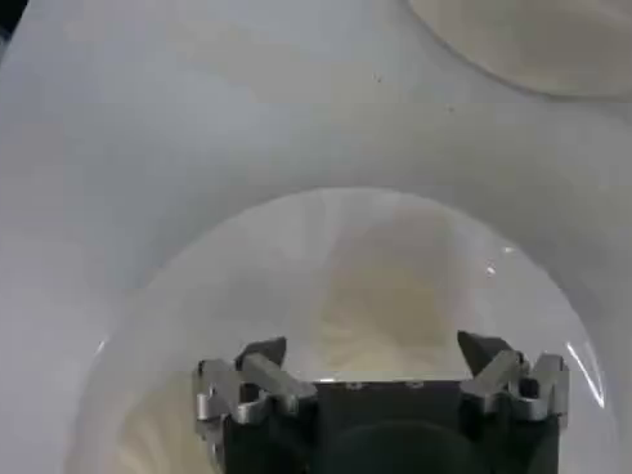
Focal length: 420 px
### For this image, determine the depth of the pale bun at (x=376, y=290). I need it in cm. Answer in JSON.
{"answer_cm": 25.0}

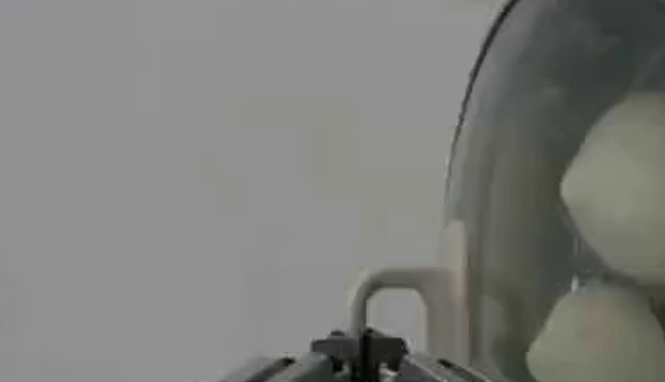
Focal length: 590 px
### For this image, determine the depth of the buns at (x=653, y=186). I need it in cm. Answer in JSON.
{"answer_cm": 21.1}

